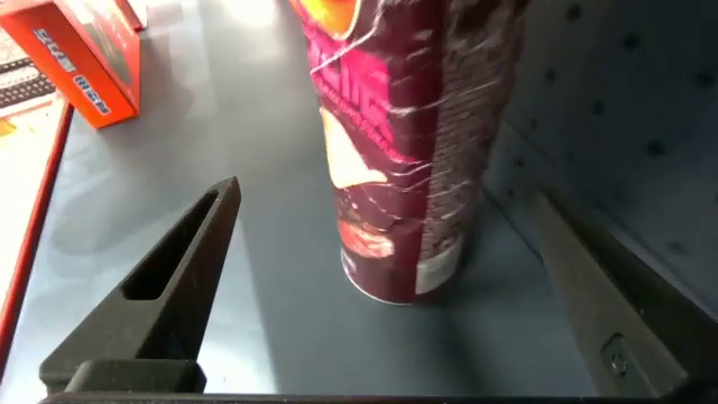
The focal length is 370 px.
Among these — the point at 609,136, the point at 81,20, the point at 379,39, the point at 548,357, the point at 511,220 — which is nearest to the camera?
the point at 379,39

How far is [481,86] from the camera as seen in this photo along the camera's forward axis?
95mm

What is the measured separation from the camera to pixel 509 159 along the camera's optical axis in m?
0.194

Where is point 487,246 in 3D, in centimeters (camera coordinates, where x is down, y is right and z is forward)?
(2.7, 7.8, 21.9)

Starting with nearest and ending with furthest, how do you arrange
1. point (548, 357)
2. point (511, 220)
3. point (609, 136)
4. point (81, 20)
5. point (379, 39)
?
point (379, 39) → point (609, 136) → point (548, 357) → point (511, 220) → point (81, 20)

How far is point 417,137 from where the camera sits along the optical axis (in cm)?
10.4

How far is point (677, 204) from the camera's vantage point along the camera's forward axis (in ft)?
0.383

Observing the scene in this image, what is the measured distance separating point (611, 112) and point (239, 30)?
403mm

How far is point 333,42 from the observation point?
9.4 centimetres

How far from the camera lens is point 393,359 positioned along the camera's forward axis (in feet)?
0.617

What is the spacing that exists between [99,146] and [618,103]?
36.4cm

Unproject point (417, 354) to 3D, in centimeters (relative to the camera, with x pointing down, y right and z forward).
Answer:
(7.8, 3.1, 18.8)

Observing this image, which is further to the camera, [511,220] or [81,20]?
[81,20]

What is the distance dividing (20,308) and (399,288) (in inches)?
9.21

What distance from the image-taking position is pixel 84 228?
25.9 cm

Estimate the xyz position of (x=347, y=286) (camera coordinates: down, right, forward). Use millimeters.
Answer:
(50, -6, 216)

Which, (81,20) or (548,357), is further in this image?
(81,20)

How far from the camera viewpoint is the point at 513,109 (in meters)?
0.175

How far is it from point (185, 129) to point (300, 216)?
0.486ft

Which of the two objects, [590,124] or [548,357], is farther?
[548,357]

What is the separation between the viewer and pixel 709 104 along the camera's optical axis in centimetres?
10.0

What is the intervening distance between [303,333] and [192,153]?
182 mm

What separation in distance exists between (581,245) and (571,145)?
3.01 inches
